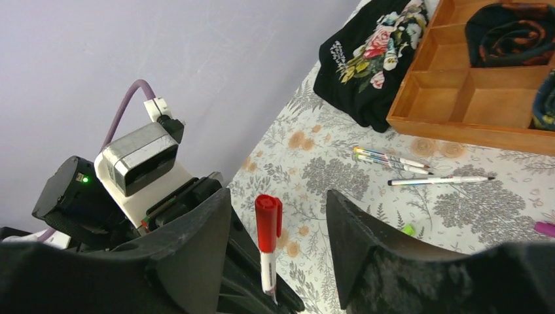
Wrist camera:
the white pen located at (444, 180) axial distance ahead of gripper (mm) = 144
required lateral move for the white pen located at (444, 180) = right
the red cap depth estimate (mm) = 149
